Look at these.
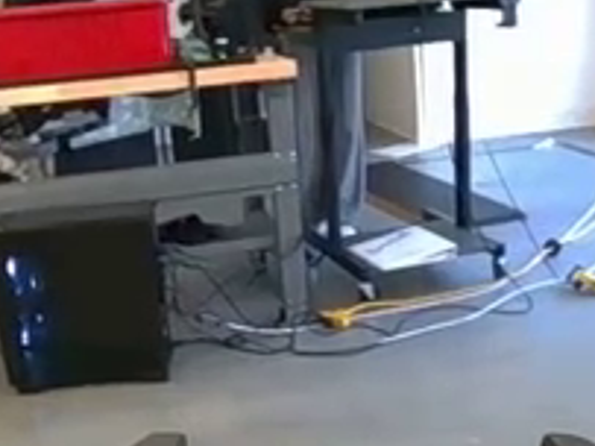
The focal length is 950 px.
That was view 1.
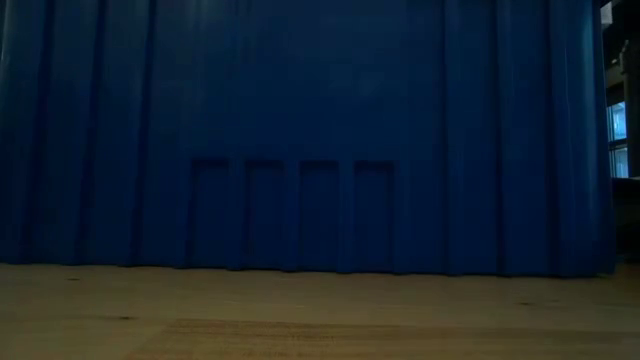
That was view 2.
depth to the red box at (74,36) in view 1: 2.72 metres
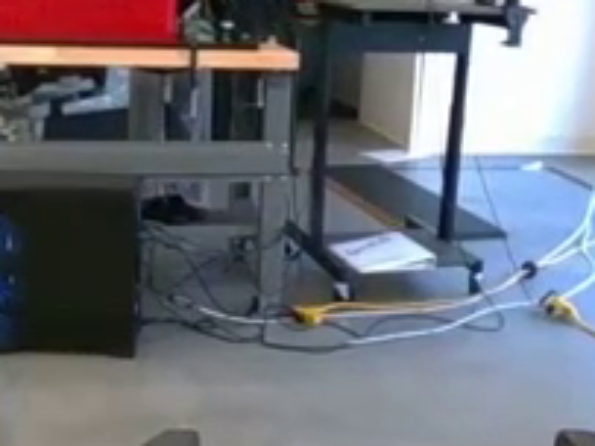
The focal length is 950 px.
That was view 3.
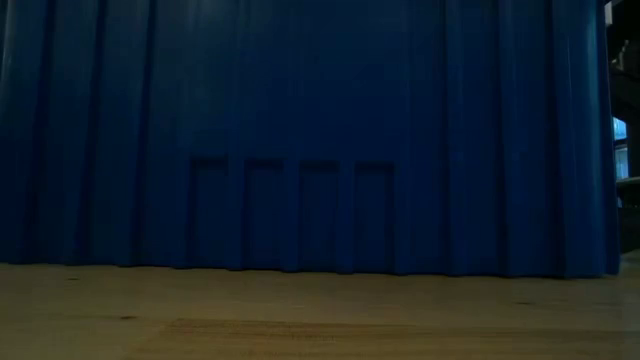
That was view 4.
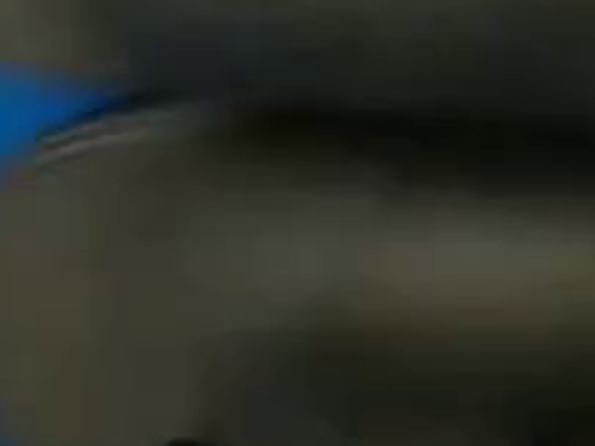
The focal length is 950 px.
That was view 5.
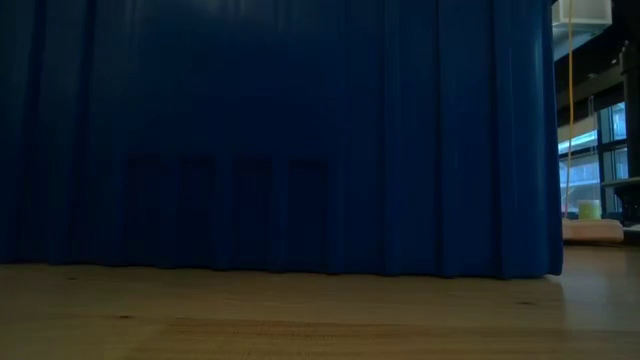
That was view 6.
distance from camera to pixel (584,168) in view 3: 5.35 metres
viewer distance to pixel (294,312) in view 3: 3.08 metres
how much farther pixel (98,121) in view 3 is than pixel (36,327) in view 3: 0.41 metres
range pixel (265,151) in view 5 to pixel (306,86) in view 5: 0.01 metres
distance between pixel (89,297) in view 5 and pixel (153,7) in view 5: 0.04 metres
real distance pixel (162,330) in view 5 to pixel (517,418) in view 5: 0.04 metres
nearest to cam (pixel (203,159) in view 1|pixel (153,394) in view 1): Pixel (153,394) in view 1
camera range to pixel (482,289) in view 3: 3.40 metres
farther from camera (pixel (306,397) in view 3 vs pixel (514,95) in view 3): Pixel (514,95) in view 3
